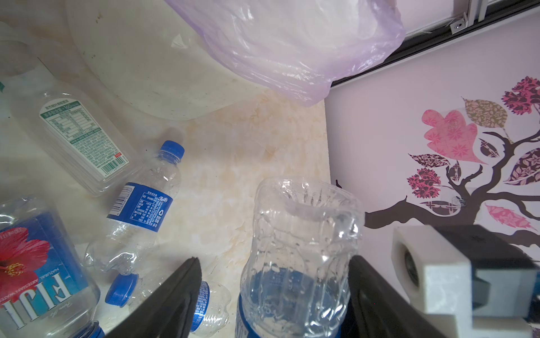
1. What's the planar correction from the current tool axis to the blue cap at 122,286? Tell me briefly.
About 17.0 cm left and 12.8 cm down.
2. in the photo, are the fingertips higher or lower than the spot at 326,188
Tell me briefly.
In the photo, the fingertips appear lower than the spot at 326,188.
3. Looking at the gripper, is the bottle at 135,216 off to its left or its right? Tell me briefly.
Left, that's it.
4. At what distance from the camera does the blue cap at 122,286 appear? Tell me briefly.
Maybe 21.5 cm.
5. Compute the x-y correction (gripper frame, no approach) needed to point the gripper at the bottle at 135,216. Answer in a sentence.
Shift 15.3 cm left and 6.0 cm down.
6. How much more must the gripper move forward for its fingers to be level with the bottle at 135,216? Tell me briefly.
About 10.4 cm along the axis.
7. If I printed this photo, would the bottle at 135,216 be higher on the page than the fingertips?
Yes.
